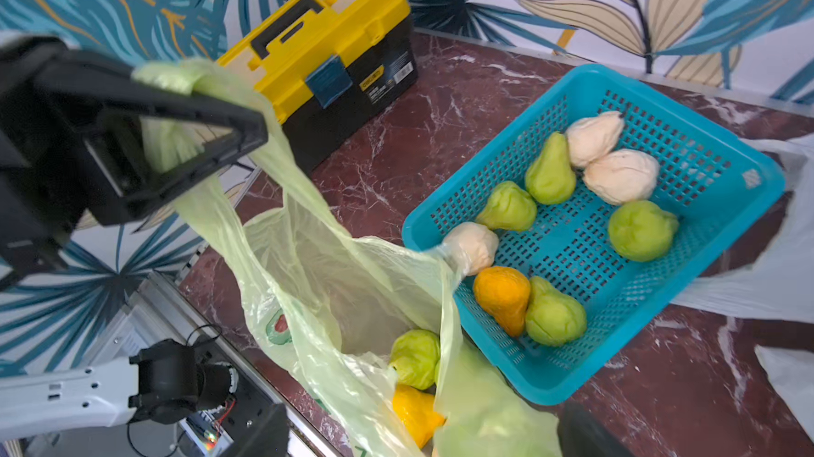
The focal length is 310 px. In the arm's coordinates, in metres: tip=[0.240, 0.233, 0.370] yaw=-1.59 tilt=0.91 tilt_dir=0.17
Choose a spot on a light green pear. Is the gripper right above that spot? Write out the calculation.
Light green pear: pixel (550, 178)
Spot straight below the gripper: (484, 398)
Error right in the picture: about 0.112 m
Error up in the picture: about 0.259 m
Picture right, in the arm's axes = (cos(yaw), sin(yaw)) = (cos(-1.59), sin(-1.59)) = (-0.019, -1.000)
Picture up, in the arm's axes = (-sin(yaw), cos(yaw)) = (1.000, -0.019)
Move = error right * picture right + error up * picture up = 0.112 * (-0.019, -1.000) + 0.259 * (1.000, -0.019) = (0.257, -0.117) m
Goal = tip + move = (0.240, 0.233) + (0.257, -0.117) = (0.497, 0.116) m
Distance to move = sqrt(0.257^2 + (-0.117)^2) = 0.282 m
Lined up (within 0.02 m)? 0.282 >= 0.02, so no
